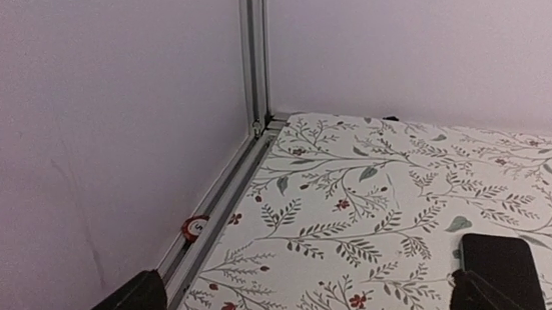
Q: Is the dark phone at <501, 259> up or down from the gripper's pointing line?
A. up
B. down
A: B
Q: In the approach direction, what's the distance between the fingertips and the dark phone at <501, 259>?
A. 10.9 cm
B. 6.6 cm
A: A
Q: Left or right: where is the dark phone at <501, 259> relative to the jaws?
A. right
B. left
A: A
